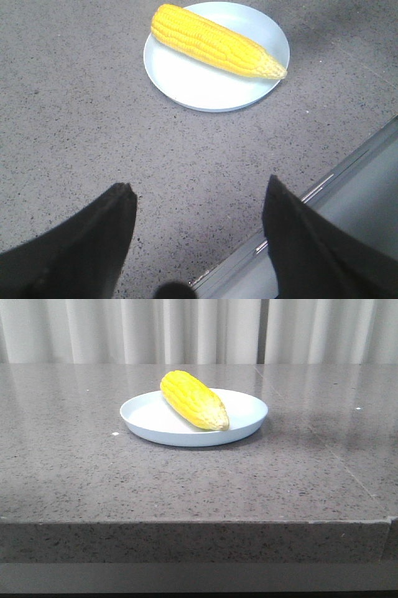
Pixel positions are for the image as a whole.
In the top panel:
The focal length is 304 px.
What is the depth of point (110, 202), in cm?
9.8
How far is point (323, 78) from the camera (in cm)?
38.1
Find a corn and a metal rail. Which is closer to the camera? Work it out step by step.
Corn: at (214, 47), depth ≈ 35.7 cm
Metal rail: at (335, 181), depth ≈ 31.3 cm
Comparison: 31.3 < 35.7
Closer: metal rail
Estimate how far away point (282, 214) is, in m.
0.104
